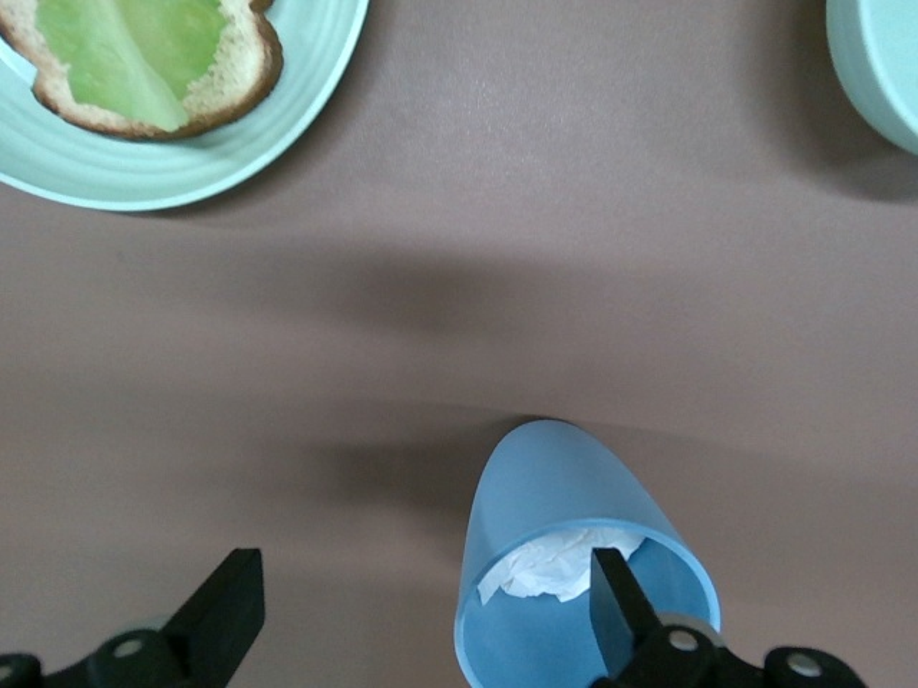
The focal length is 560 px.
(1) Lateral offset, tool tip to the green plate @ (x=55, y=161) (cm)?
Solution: 15 cm to the left
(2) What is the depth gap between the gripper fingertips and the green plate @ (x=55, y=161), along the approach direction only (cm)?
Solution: 6 cm
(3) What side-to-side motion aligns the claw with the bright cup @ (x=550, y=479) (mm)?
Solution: 40 mm to the right
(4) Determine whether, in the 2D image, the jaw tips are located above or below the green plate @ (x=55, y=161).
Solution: below
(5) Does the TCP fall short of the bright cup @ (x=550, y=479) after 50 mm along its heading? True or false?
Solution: false
